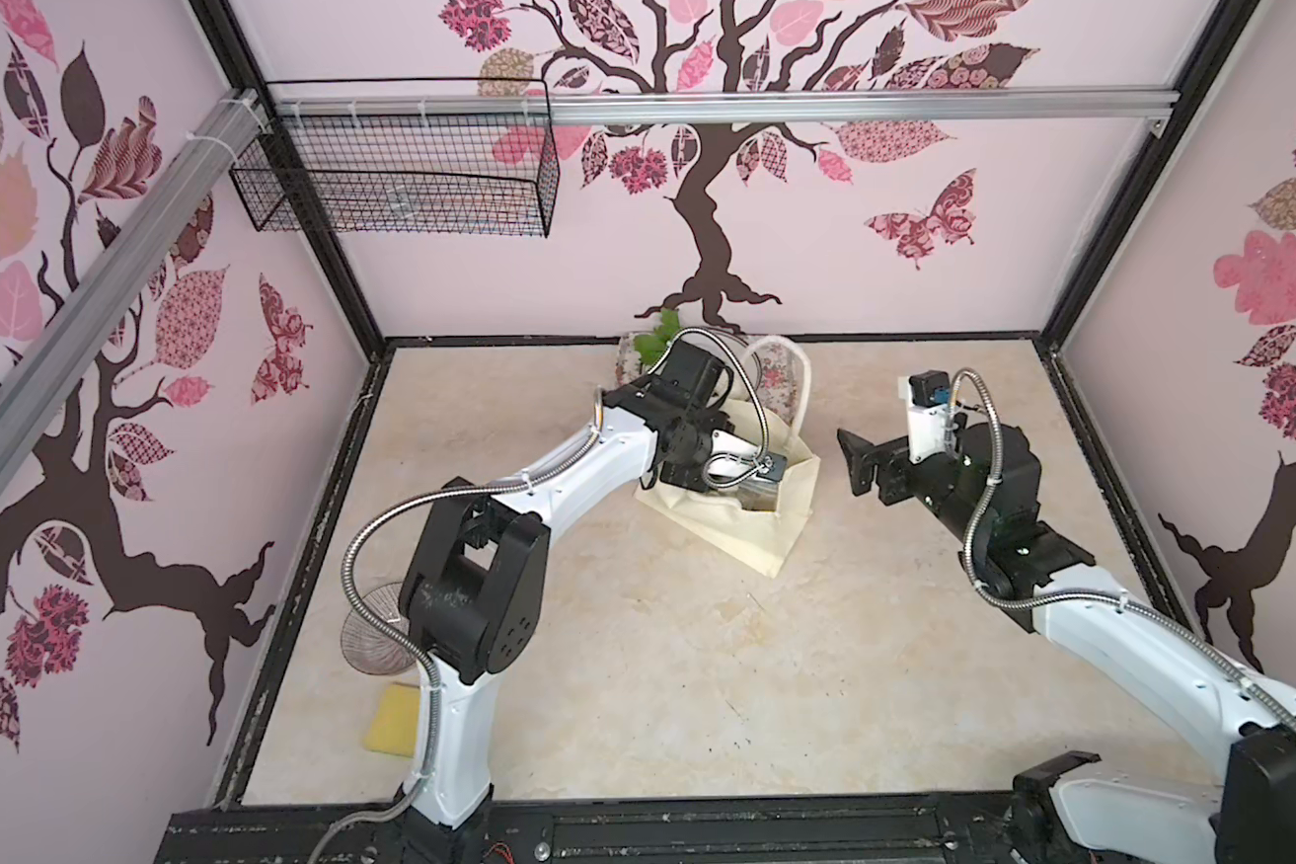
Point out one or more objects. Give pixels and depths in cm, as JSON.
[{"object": "black wire basket", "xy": [326, 167], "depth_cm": 97.7}]
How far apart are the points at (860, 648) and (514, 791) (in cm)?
43.9
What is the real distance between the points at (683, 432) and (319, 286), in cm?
73.0
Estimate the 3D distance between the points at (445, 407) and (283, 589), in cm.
34.3
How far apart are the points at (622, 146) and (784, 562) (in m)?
0.620
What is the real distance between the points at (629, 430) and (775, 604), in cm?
39.4
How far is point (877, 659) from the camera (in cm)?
88.4
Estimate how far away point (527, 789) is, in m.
0.793
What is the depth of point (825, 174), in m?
1.057
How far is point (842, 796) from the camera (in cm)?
77.2
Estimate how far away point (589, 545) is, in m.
0.989
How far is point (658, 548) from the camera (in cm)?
98.5
